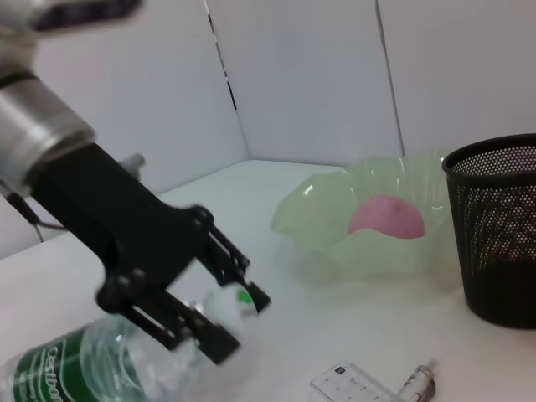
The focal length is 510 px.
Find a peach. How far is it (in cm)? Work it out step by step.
Position in the image: (386, 216)
Endpoints: (355, 213), (422, 219)
Span in pixels = sqrt((422 - 355)^2 + (219 - 213)^2) = 67 px
Actual span ≈ 5.9 cm
Distance from the camera = focal length * actual span / span in pixels = 510 * 5.9 / 67 = 44.9 cm
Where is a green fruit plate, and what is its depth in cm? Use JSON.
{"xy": [331, 219], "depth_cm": 52.1}
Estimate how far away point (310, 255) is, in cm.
50.6
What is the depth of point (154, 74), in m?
0.89
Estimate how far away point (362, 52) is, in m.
0.66
